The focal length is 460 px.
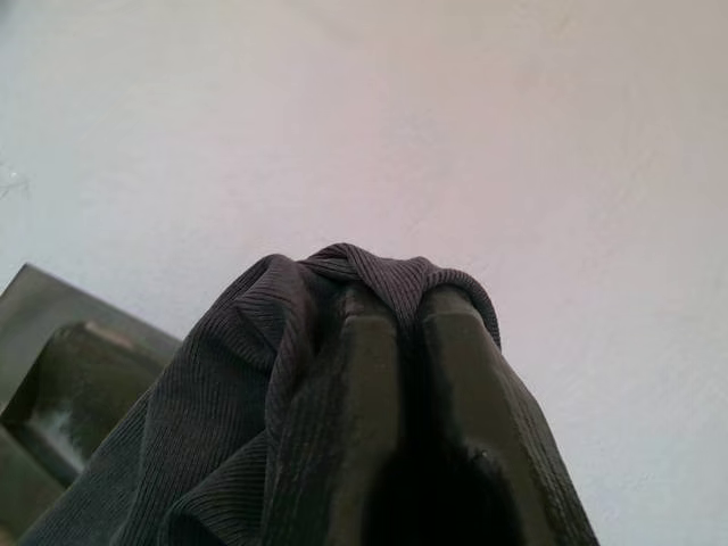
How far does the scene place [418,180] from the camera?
0.389 m

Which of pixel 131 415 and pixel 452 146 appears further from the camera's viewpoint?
pixel 452 146

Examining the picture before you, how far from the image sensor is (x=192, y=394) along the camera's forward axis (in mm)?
88

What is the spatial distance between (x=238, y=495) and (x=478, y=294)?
55 millimetres

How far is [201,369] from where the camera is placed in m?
0.090

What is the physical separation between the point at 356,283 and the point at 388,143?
1.063 feet

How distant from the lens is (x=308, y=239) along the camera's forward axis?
1.270 feet

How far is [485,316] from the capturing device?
8.9 centimetres

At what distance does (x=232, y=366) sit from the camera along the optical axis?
0.092 metres

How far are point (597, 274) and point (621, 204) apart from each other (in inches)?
2.50

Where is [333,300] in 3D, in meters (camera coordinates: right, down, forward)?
(-0.006, 0.006, 0.087)

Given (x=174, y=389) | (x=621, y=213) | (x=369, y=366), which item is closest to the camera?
(x=369, y=366)

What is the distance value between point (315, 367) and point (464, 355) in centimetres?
2.2

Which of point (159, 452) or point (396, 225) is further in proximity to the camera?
point (396, 225)

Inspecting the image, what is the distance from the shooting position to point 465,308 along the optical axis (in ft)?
0.251

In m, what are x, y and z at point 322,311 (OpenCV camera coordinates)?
(-0.008, 0.008, 0.087)

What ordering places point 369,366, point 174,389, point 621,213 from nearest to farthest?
point 369,366 < point 174,389 < point 621,213

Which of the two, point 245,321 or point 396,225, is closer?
point 245,321

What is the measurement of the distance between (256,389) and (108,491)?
0.034 metres

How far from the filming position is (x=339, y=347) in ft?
0.220

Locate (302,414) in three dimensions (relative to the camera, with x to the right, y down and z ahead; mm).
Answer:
(-8, 19, 61)

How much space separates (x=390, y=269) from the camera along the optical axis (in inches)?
3.40
